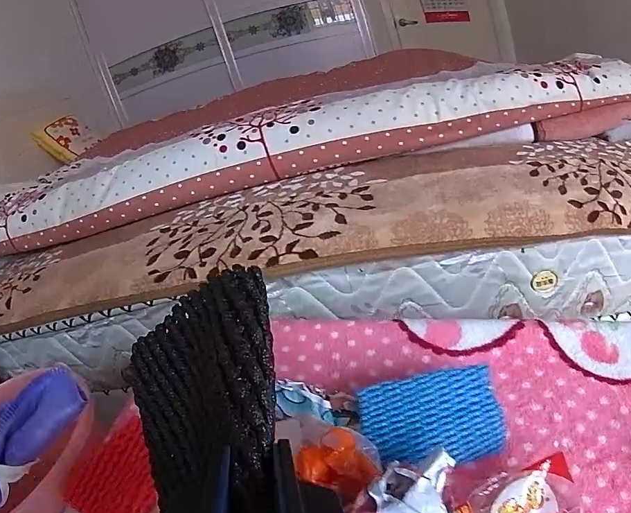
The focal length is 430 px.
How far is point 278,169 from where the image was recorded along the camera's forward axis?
76.0cm

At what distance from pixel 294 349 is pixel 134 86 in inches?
112.43

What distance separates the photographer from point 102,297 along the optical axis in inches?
23.22

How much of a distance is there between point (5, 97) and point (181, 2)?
1.352m

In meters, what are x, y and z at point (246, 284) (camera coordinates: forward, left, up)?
(0.154, 0.025, -0.010)

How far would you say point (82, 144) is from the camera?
1746 millimetres

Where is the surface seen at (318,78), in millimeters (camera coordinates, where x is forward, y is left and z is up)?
(1656, -35, 735)

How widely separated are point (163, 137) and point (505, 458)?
1547mm

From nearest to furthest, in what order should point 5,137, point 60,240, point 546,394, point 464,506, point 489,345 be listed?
point 464,506
point 546,394
point 489,345
point 60,240
point 5,137

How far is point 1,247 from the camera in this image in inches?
31.61

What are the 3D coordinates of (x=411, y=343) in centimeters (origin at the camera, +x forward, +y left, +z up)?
(32.6, -7.6, -6.6)

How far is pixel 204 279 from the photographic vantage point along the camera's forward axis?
1.870 feet

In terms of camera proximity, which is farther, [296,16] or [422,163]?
[296,16]

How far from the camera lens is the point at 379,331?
342 mm

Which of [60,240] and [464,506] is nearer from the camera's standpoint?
[464,506]

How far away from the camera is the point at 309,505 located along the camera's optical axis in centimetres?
8.2

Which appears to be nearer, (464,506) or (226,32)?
(464,506)

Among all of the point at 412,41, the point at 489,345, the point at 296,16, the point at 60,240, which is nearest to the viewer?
the point at 489,345

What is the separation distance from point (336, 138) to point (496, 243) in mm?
336

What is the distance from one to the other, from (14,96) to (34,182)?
99.0 cm

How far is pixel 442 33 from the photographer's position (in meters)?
2.949

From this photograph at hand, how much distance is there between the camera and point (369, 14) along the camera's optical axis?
2.430 meters

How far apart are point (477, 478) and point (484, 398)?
4.9 cm
